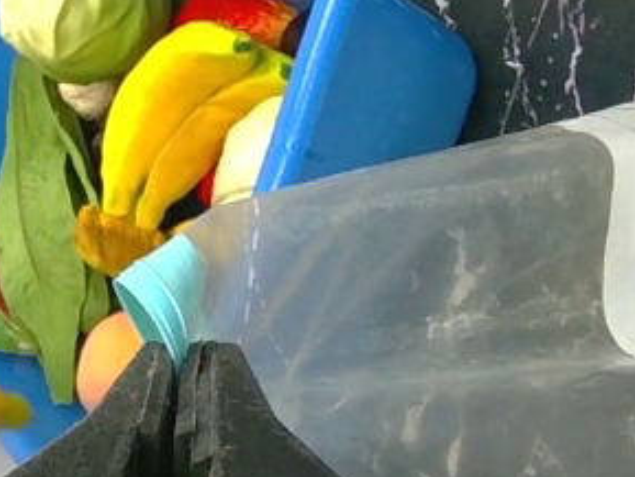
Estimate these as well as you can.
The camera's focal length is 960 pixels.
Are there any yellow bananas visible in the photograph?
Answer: Yes, yellow bananas are visible.
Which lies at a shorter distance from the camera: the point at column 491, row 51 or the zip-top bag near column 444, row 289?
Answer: The zip-top bag near column 444, row 289
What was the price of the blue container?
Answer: The photograph does not show that.
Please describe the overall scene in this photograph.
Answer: A dark gripper is at the light blue edge of a translucent plastic bag or sheet, which stretches across a dark surface with pale streaks. To the left, a blue container holds what appear to be toy fruits and vegetables, including yellow bananas, a round green item and long green leaves.
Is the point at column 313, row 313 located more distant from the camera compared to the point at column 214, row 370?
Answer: Yep
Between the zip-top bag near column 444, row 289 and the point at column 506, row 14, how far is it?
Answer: Around 296 millimeters
